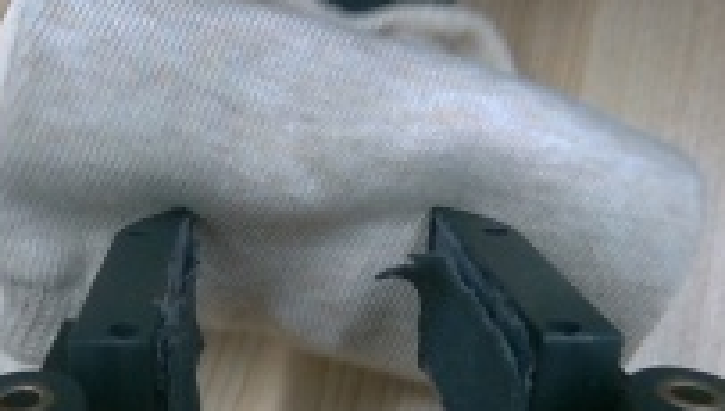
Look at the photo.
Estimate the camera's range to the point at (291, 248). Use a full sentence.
The point at (291, 248) sits 10.4 cm from the camera.

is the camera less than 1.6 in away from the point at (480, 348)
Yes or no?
No.

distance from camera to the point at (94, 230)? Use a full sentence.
From where the picture was taken, the point at (94, 230) is about 10.0 cm away.

